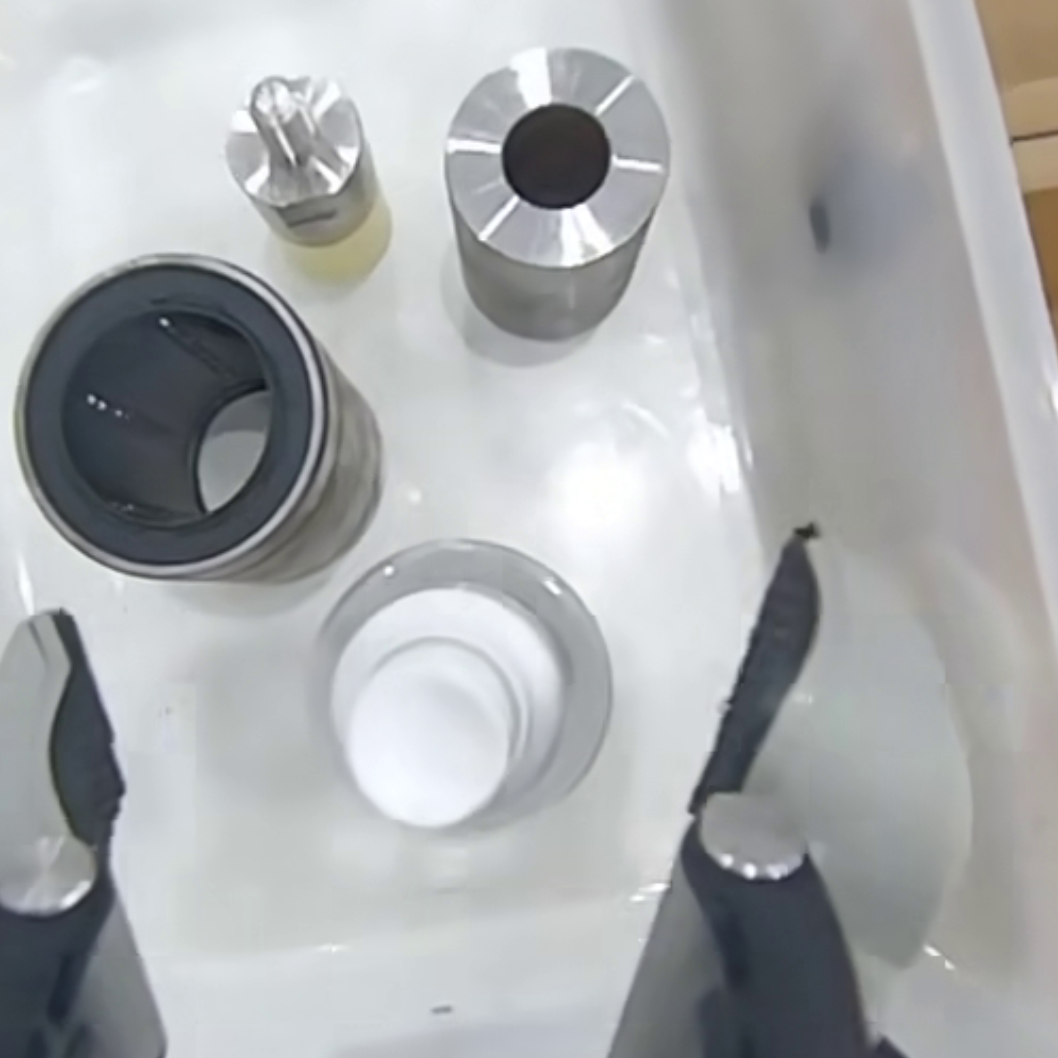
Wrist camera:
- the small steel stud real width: 1.0 inches
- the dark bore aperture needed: 0.7 inches
